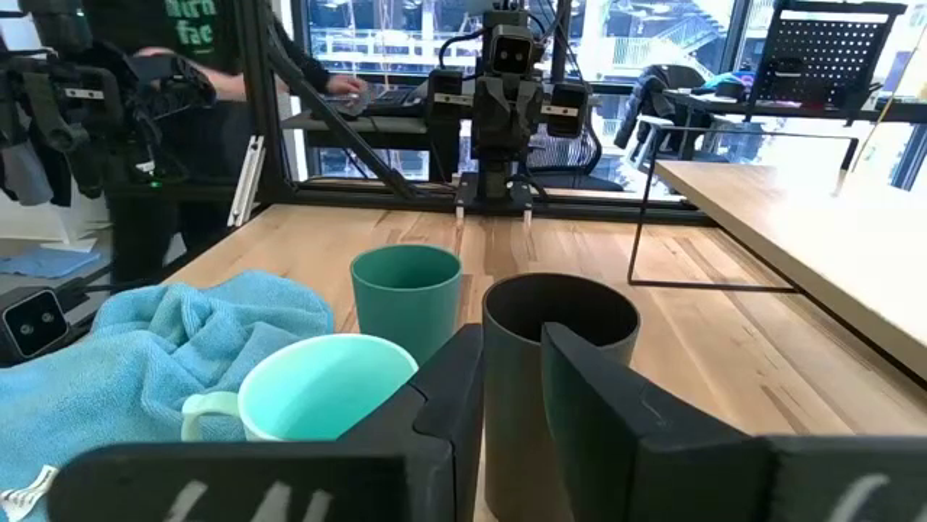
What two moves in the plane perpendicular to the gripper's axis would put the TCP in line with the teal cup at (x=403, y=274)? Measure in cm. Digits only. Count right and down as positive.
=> (-6.5, 8.5)
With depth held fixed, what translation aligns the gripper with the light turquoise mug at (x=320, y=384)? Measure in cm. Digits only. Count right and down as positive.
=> (-9.8, 10.6)
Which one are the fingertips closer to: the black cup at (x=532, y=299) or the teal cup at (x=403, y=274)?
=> black cup
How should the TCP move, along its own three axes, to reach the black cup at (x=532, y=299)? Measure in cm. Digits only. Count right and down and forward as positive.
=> (2.3, 5.7, 14.6)
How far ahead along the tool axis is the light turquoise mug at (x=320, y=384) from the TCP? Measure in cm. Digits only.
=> 13.3
